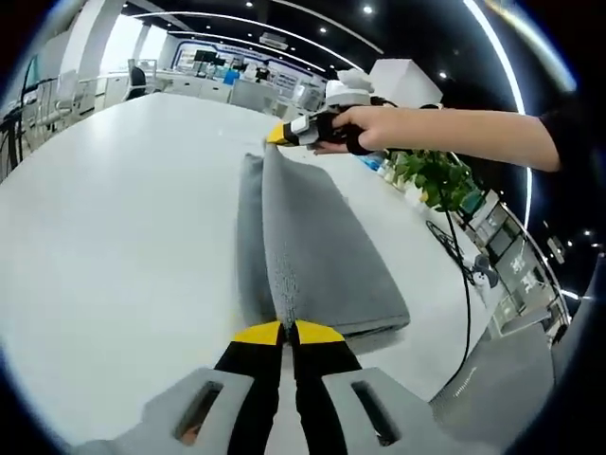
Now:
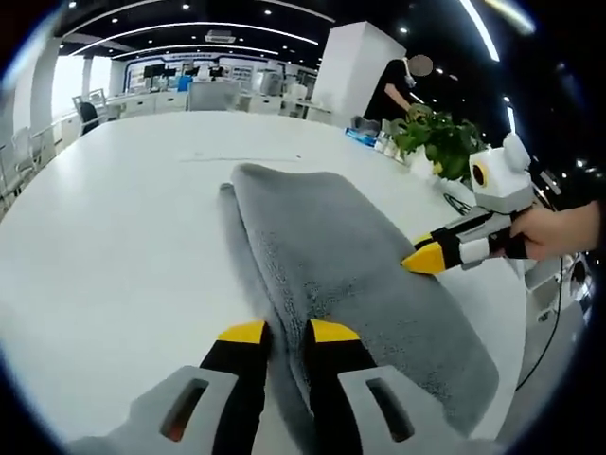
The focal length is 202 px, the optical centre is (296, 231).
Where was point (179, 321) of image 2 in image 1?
[209, 196]
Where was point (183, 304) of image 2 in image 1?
[214, 192]
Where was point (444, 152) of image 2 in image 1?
[431, 182]
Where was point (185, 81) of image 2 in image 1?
[232, 76]
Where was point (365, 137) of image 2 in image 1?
[372, 162]
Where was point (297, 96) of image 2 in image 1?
hidden
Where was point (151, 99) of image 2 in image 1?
[198, 83]
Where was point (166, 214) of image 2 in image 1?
[213, 159]
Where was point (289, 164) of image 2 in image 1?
[296, 159]
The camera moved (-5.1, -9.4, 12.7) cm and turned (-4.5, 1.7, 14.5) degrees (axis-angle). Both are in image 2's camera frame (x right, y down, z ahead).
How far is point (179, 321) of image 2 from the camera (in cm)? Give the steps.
Same point in image 1: (209, 196)
Lens distortion: too large to triangulate
Depth by eye ~ 10.9 cm
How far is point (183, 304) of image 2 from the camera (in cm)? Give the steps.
Same point in image 1: (214, 192)
Lens distortion: too large to triangulate
Depth by eye ~ 11.9 cm
